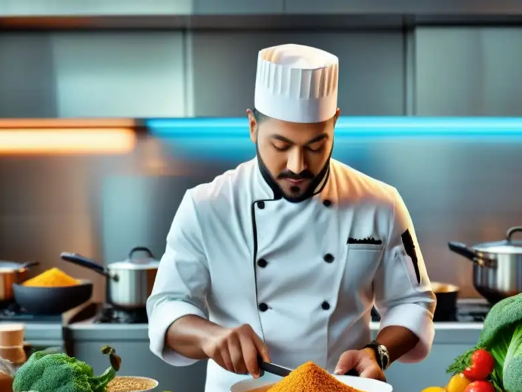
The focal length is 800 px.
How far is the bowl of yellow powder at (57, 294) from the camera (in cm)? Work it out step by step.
Opposite edges: (23, 310), (90, 281)
True size ≈ 30.5 cm
Apparent size = √((90 - 23)² + (310 - 281)²) = 73 px
Depth = focal length · true size / apparent size = 800 · 30.5 / 73 = 334.2 cm
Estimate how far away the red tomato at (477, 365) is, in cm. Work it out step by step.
Opposite edges: (488, 351), (471, 381)
True size ≈ 7.2 cm
Apparent size = √((488 - 471)² + (381 - 351)²) = 34 px
Depth = focal length · true size / apparent size = 800 · 7.2 / 34 = 169.4 cm
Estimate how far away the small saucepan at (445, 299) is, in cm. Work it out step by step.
Opposite edges: (445, 282), (445, 322)
True size ≈ 16.4 cm
Apparent size = 322 - 282 = 40 px
Depth = focal length · true size / apparent size = 800 · 16.4 / 40 = 328.0 cm
